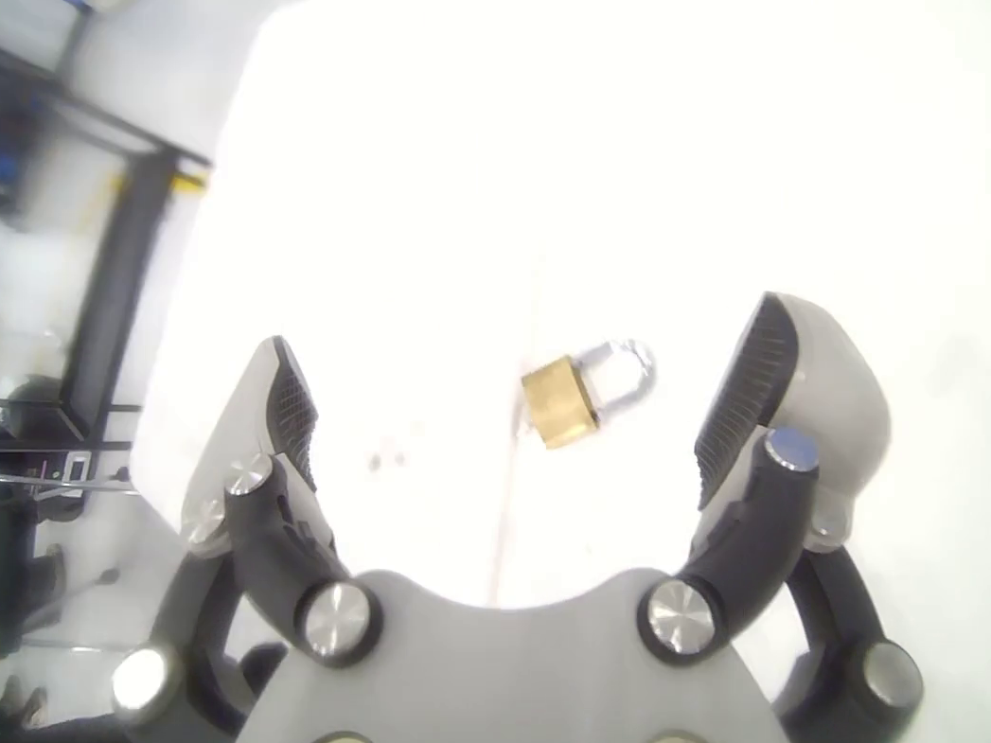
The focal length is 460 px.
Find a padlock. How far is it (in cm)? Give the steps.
Pixel: (562, 408)
Endpoints: (530, 417), (650, 357)
Size in the image = √((650 - 530)² + (417 - 357)²) = 134 px
Actual size ≈ 7.6 cm
Depth = focal length · actual size / size in the image = 460 · 7.6 / 134 = 26.1 cm
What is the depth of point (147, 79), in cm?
251.1
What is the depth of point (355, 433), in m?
0.338
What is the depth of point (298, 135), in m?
0.447
